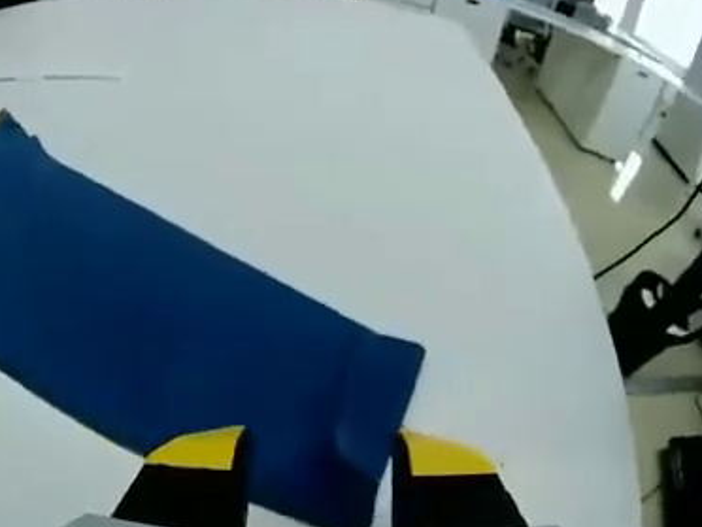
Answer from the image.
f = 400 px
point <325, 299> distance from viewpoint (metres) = 0.198
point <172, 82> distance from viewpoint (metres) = 0.347
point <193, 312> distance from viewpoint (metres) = 0.176
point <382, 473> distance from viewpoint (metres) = 0.135
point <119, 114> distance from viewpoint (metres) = 0.294
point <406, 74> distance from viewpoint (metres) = 0.444
